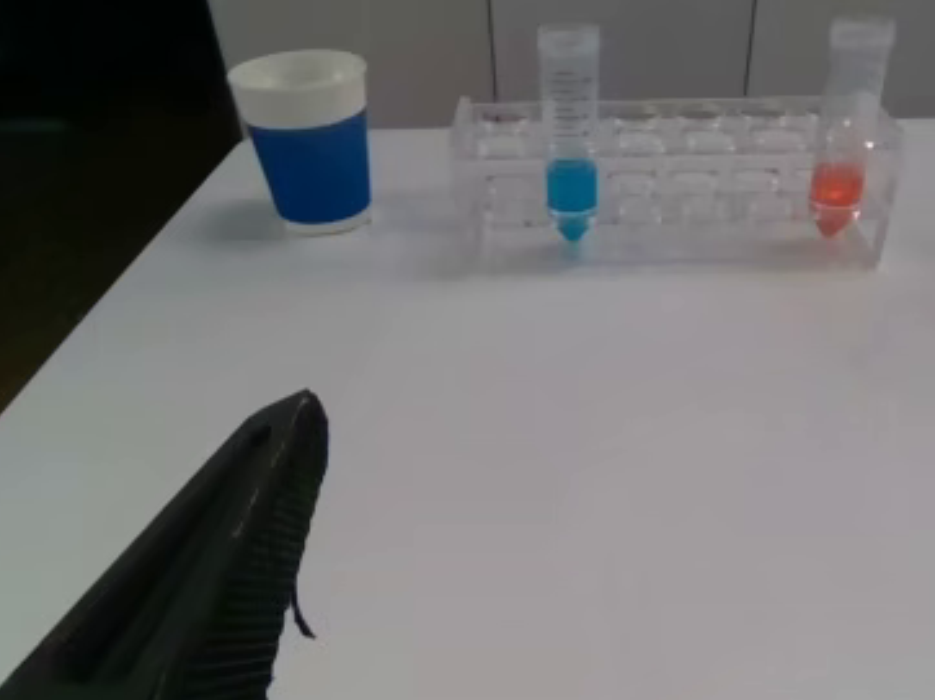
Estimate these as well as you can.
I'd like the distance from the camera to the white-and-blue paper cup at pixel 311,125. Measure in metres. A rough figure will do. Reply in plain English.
Close to 0.47 m.
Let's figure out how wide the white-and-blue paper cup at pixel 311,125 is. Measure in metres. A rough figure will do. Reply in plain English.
About 0.06 m across.
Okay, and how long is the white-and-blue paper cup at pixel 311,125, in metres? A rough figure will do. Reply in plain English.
close to 0.11 m
